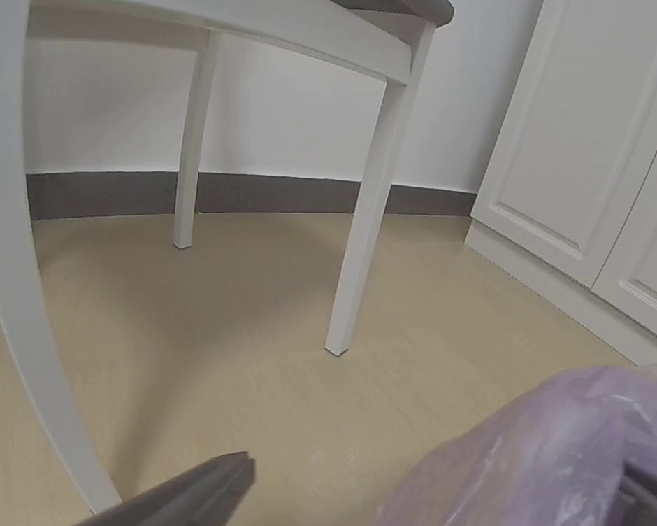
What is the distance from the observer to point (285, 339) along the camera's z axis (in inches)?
19.90

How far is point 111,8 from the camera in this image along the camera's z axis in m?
0.133

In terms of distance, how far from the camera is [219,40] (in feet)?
1.710

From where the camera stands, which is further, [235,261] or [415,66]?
[235,261]

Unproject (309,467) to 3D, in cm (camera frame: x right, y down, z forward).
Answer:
(-2.5, 20.2, 33.3)

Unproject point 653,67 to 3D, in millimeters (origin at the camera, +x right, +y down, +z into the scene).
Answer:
(628, -412, 490)

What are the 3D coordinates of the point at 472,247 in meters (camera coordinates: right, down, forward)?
(0.407, -0.048, 0.977)

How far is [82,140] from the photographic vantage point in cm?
64.0

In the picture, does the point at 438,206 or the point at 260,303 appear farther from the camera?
the point at 438,206

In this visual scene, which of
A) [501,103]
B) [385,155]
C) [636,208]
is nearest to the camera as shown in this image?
[385,155]

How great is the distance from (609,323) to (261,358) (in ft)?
2.337

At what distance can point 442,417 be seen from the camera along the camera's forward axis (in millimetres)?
415

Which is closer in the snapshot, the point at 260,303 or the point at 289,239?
the point at 260,303

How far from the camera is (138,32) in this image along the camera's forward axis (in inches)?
17.37

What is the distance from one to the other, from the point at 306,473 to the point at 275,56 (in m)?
0.768

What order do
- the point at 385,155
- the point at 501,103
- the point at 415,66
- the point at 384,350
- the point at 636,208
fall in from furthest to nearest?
1. the point at 501,103
2. the point at 636,208
3. the point at 384,350
4. the point at 385,155
5. the point at 415,66

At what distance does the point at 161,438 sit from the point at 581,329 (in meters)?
0.812

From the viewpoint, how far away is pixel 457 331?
59.6 centimetres

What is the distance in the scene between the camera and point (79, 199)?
0.681 m

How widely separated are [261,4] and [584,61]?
0.810m

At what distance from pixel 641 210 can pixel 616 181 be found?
0.276 ft

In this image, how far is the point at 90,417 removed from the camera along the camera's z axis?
331 millimetres

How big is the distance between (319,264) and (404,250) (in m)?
0.253
